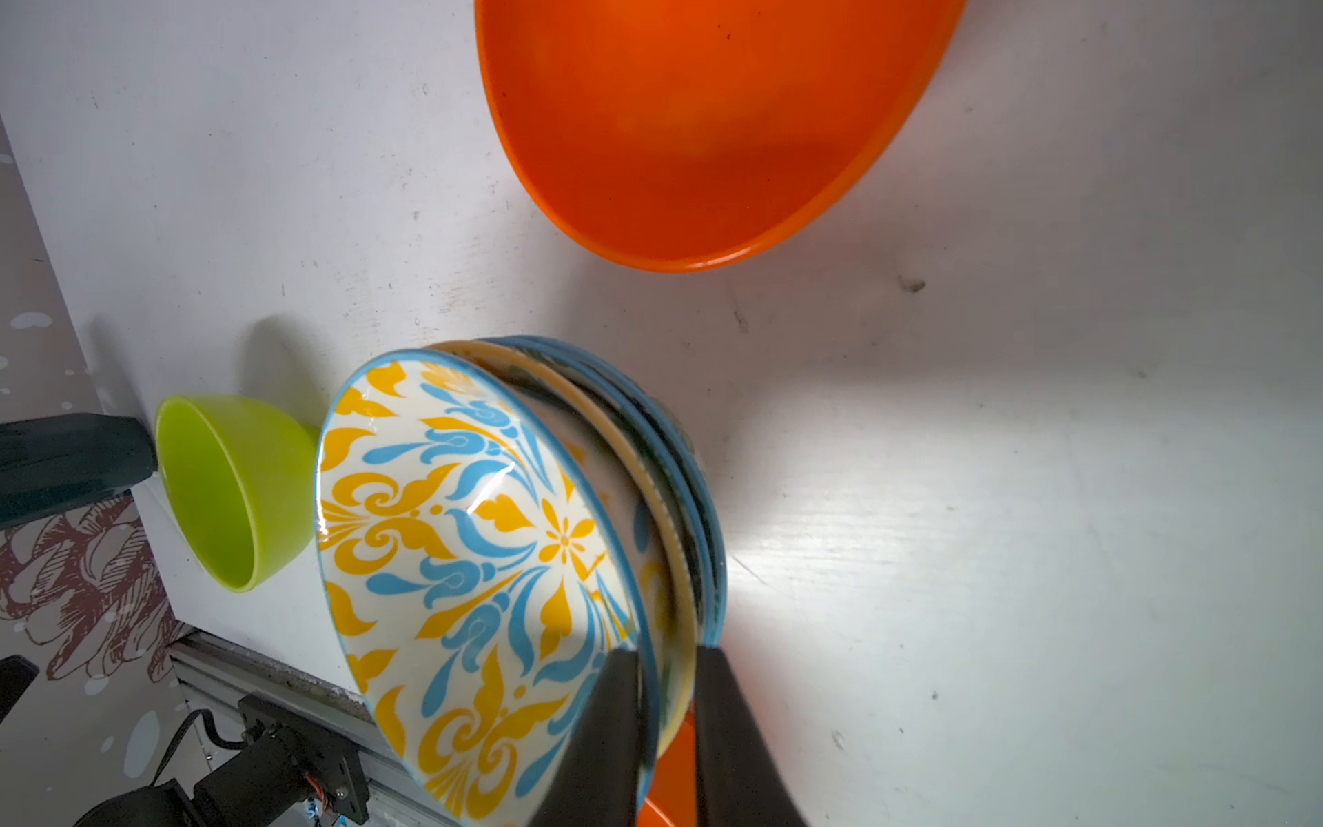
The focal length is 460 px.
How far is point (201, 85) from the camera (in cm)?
28.0
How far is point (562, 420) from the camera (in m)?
0.096
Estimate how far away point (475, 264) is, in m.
0.211
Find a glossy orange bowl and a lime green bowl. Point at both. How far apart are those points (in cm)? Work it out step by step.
Glossy orange bowl: at (691, 122), depth ≈ 14.0 cm
Lime green bowl: at (236, 452), depth ≈ 24.1 cm
Offset in the image plane ≈ 25.2 cm
Depth offset = 24.1 - 14.0 = 10.1 cm
Distance = √(offset in the image plane² + depth offset²) = √(25.2² + 10.1²) = 27.1 cm
